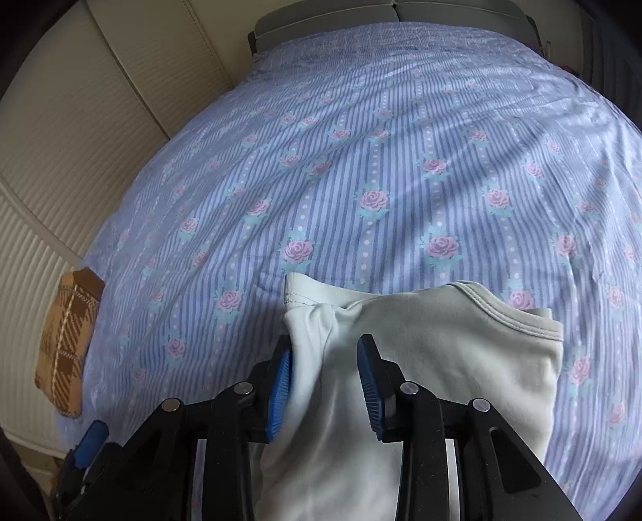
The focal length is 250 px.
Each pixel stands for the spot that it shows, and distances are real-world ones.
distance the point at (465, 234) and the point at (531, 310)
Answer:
About 6.9 cm.
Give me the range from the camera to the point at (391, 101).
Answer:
About 27.2 cm.
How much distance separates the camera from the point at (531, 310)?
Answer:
About 11.0 cm.
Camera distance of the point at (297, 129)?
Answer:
About 29.0 cm.
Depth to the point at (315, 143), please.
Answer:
About 25.5 cm.
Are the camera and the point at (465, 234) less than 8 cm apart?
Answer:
No.
